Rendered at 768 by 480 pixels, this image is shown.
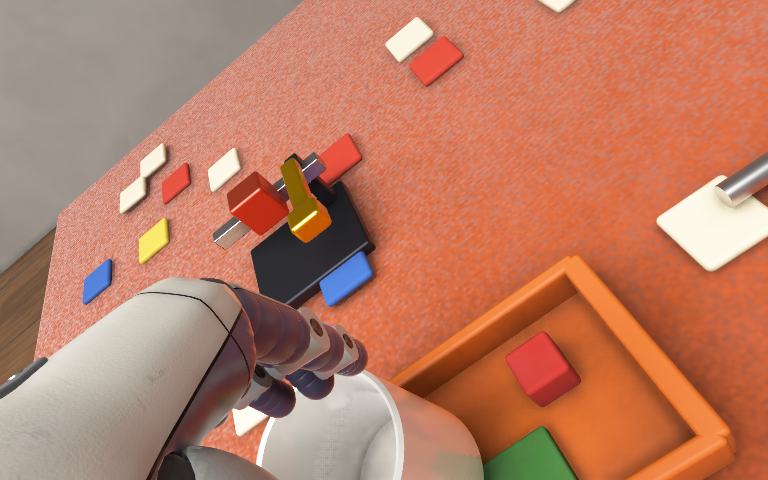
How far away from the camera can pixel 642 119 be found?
42.5cm

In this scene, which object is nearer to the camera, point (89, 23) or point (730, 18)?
point (730, 18)

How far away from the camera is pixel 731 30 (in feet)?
1.390

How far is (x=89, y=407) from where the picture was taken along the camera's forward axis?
8.5 centimetres

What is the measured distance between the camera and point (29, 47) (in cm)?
255.2

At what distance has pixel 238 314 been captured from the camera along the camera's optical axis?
132 millimetres

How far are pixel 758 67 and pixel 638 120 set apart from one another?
0.081 metres

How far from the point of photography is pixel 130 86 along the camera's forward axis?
279.0 centimetres

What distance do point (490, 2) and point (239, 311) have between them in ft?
1.867

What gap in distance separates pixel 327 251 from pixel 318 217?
98 mm

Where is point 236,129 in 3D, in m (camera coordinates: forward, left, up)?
(0.787, 0.200, 0.150)

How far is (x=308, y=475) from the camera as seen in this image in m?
0.322

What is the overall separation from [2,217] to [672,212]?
11.173ft

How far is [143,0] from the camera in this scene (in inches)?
101.45

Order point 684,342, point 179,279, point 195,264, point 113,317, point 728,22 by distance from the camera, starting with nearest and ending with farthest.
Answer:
point 113,317 → point 179,279 → point 684,342 → point 728,22 → point 195,264

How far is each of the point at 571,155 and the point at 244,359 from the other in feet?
1.231

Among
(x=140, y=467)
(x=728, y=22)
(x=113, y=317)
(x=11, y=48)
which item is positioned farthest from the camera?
(x=11, y=48)

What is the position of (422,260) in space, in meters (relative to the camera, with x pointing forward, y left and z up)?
(0.471, -0.031, -0.017)

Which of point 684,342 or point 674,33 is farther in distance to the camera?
point 674,33

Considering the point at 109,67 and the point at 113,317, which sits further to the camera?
the point at 109,67

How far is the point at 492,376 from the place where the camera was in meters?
0.376

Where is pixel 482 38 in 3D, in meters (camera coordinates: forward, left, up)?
(0.588, -0.100, 0.204)

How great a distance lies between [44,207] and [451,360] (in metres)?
3.232
